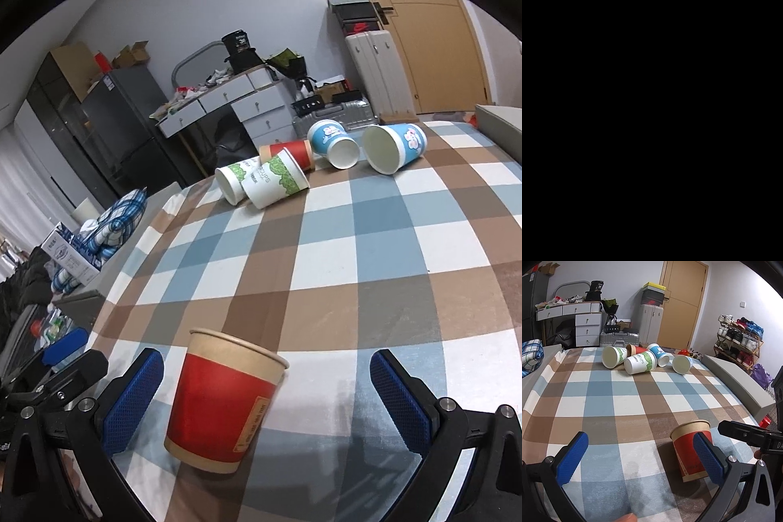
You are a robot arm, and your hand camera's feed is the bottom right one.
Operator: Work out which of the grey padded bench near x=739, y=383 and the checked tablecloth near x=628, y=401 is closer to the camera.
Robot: The checked tablecloth, by the look of it.
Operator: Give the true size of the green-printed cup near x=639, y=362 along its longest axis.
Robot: Around 9.8 centimetres, longest side.
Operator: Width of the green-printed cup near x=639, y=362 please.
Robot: Approximately 5.6 centimetres.
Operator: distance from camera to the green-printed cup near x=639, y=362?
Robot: I'd say 34.1 centimetres.
